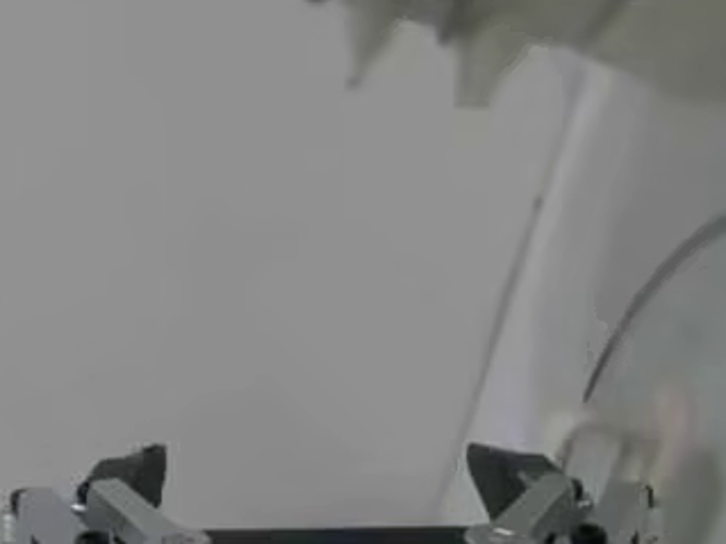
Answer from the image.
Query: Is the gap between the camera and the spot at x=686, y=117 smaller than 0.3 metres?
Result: no
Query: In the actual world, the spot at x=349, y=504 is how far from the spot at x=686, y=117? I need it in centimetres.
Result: About 46.3 centimetres apart.
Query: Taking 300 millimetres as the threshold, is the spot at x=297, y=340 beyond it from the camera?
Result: yes
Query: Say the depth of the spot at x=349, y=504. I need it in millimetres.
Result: About 725 millimetres from the camera.
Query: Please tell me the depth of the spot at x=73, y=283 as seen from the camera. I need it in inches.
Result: It's 27.1 inches away.
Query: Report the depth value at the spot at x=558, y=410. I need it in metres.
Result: Around 0.503 metres.
